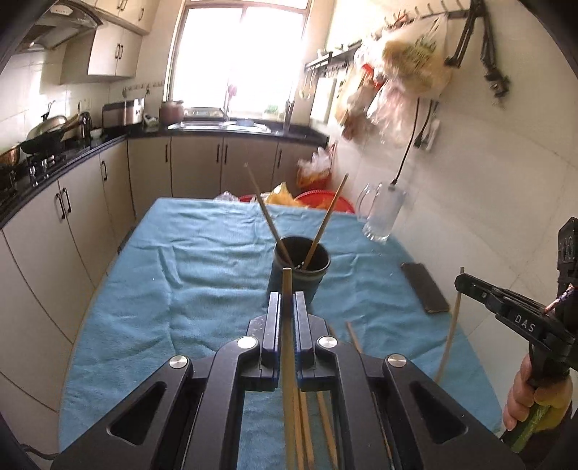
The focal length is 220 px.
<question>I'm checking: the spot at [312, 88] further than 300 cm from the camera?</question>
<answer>no</answer>
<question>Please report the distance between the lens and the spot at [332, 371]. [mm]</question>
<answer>66 mm</answer>
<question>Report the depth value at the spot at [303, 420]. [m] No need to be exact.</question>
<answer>0.20 m</answer>
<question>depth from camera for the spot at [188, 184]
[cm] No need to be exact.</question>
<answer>145 cm</answer>
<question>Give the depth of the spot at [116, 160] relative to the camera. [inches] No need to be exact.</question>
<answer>42 in</answer>
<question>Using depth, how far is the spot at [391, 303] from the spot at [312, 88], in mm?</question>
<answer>1797 mm</answer>
